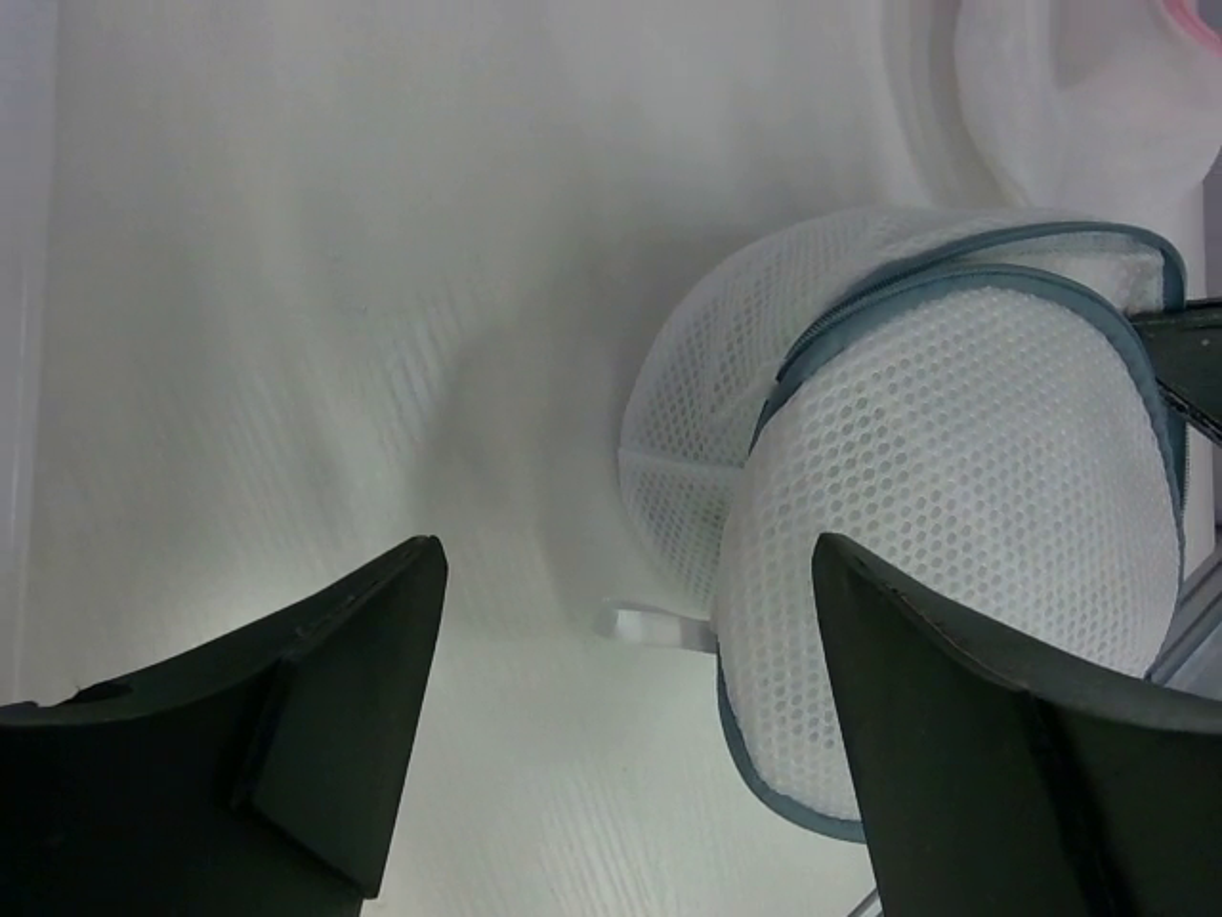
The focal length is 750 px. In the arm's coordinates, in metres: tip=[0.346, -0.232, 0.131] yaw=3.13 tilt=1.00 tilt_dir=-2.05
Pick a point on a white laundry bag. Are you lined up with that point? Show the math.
White laundry bag: pixel (923, 383)
Where the gripper would land if lowered straight down: (433, 512)
Gap right in the image ≈ 0.078 m
Gap up in the image ≈ 0.037 m
Image right, in the arm's axes = (cos(yaw), sin(yaw)) = (cos(3.13), sin(3.13)) = (-1.000, 0.012)
Image up, in the arm's axes = (-sin(yaw), cos(yaw)) = (-0.012, -1.000)
Move = gap right × image right + gap up × image up = 0.078 × (-1.000, 0.012) + 0.037 × (-0.012, -1.000) = (-0.078, -0.036) m
Target = tip + move = (0.346, -0.232) + (-0.078, -0.036) = (0.268, -0.268) m
Length of the move = √((-0.078)² + (-0.036)²) = 0.086 m
Lined up (within 0.02 m)? 0.086 ≥ 0.02, so no
